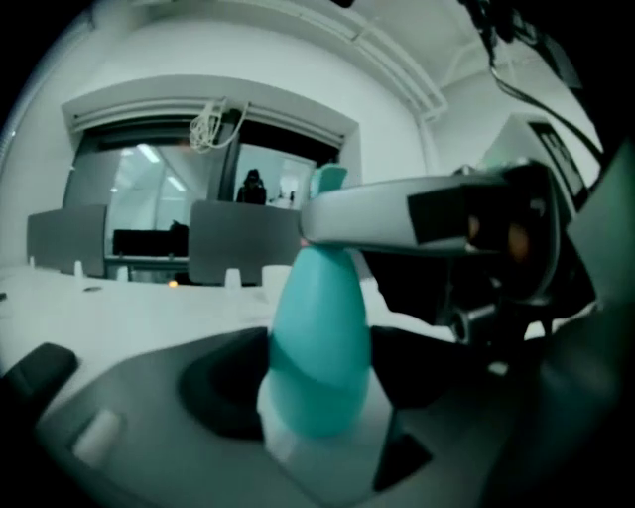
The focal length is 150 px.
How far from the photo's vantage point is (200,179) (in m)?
0.79

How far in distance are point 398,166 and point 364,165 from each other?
45.5cm

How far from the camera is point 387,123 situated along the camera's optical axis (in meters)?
1.00

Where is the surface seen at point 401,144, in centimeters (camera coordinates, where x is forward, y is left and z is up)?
(109.5, -75.6, 103.1)

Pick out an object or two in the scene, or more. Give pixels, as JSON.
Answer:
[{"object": "bottle", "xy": [320, 333]}]

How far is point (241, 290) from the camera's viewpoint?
39.5cm

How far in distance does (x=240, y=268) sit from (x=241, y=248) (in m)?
0.06

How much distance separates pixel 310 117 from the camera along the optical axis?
0.78m

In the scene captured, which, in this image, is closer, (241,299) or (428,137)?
(241,299)

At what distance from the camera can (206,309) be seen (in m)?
0.25

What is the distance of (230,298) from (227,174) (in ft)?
2.48

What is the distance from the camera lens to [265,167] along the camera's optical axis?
3.426 ft

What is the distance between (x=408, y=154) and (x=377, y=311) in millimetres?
1557

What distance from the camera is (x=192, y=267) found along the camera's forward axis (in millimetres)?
349

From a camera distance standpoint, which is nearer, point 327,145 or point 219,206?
point 219,206

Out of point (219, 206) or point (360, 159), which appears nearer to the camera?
point (219, 206)

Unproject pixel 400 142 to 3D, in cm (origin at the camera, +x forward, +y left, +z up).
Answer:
(108.5, -74.3, 104.4)

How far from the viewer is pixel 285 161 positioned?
3.664 feet
